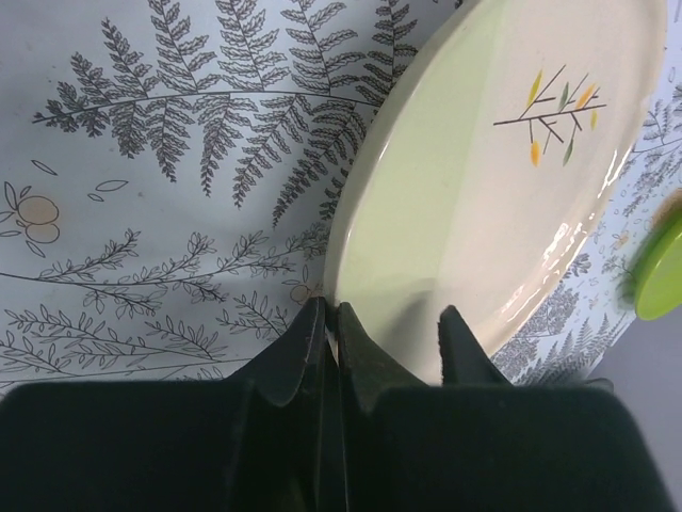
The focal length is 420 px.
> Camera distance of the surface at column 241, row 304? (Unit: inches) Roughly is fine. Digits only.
7
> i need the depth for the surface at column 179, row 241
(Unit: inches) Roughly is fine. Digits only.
6
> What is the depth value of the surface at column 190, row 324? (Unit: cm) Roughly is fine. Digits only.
17
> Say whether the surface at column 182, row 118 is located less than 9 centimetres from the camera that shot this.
No.
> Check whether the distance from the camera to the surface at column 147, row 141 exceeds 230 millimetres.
No.
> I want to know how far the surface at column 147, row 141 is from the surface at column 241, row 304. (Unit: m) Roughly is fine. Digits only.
0.08
